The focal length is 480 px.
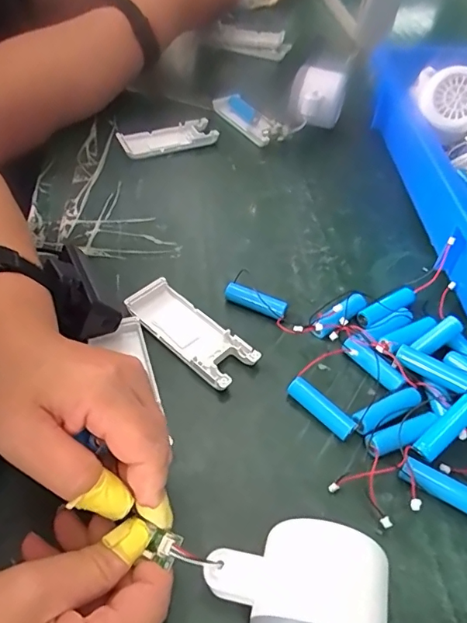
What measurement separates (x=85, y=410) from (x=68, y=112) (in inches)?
17.98

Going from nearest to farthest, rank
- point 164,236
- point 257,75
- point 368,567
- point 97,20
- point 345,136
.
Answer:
1. point 368,567
2. point 164,236
3. point 97,20
4. point 345,136
5. point 257,75

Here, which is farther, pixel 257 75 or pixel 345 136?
pixel 257 75

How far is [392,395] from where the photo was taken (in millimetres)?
322

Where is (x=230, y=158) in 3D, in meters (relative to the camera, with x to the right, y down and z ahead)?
(-0.004, -0.165, 0.516)

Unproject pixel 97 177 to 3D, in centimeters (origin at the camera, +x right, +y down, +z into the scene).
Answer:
(-13.6, -13.4, 47.9)

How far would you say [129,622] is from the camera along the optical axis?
19.2 centimetres

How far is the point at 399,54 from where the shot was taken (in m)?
0.533

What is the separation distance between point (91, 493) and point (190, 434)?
102 millimetres

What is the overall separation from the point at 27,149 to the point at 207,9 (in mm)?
296

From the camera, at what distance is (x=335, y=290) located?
1.294 feet

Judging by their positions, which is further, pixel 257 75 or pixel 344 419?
pixel 257 75

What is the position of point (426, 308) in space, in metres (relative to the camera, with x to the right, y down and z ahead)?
(0.155, -0.003, 0.386)

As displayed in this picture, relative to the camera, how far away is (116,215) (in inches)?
17.40

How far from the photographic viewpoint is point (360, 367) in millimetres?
345

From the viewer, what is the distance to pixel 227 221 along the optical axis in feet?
1.457

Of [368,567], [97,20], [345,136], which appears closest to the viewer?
[368,567]

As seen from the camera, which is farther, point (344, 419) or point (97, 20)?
point (97, 20)

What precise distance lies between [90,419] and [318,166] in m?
0.393

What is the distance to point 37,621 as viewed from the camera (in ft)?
0.598

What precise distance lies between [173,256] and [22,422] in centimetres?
22.7

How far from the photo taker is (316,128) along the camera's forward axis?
55.2 centimetres

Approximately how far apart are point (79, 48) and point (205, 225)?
25.8 centimetres
